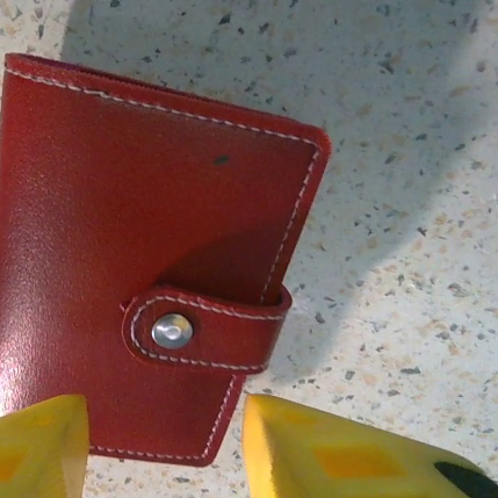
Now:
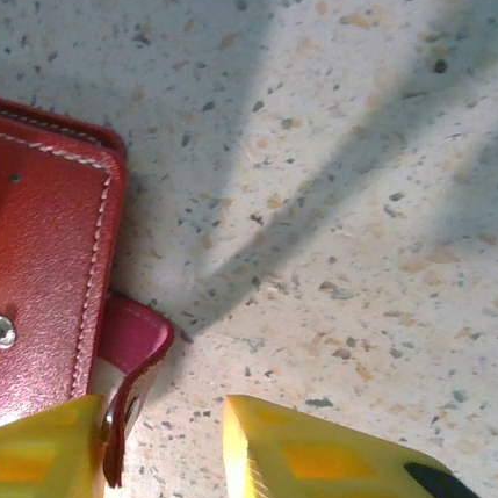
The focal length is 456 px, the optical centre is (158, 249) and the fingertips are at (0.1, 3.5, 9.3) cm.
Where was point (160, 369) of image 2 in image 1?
[280, 344]
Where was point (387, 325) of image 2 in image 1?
[483, 317]
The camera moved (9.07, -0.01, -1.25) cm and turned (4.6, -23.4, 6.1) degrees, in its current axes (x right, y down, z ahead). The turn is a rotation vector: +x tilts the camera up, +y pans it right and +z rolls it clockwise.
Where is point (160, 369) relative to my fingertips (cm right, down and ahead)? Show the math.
Same point in image 1: (280, 344)
Lens distortion: small
Without the rotation = (280, 344) rotated by (-4.6, 23.4, -6.1) degrees = (541, 382)
Parallax in x = 541 − 160 = 381 px
Pixels from centre = 541 − 158 = 383 px
Depth = (focal length × move right − pixels from centre × move ahead) / parallax = (456 × 9.07 − 383 × (-1.25)) / 381 = (4135.92 − (-478.75)) / 381 = 4614.67 / 381 = 12.1 cm
Right of the camera = (x − centre x) × depth / focal length = (160 − 158) × 12.1 / 456 = 0.1 cm
Down from the camera = (y − centre y) × depth / focal length = (369 − 249) × 12.1 / 456 = 3.2 cm
From the fingertips = (right, down, depth) − fingertips = (0.1, 3.2, 12.1) − (0.1, 3.5, 9.3) = (0.0, -0.3, 2.8) cm
Between the fingers? no
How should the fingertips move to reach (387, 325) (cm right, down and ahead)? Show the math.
Same point in image 1: (483, 317)
Lens distortion: small
Without the rotation = (483, 317) rotated by (-4.6, 23.4, -6.1) degrees = (939, 337)
Parallax in x = 939 − 387 = 552 px
Pixels from centre = 939 − 158 = 781 px
Depth = (focal length × move right − pixels from centre × move ahead) / parallax = (456 × 9.07 − 781 × (-1.25)) / 552 = (4135.92 − (-976.25)) / 552 = 5112.17 / 552 = 9.3 cm
Right of the camera = (x − centre x) × depth / focal length = (387 − 158) × 9.3 / 456 = 4.7 cm
Down from the camera = (y − centre y) × depth / focal length = (325 − 249) × 9.3 / 456 = 1.6 cm
From the fingertips = (right, down, depth) − fingertips = (4.7, 1.6, 9.3) − (0.1, 3.5, 9.3) = (4.6, -1.9, 0.0) cm
Between the fingers? maybe
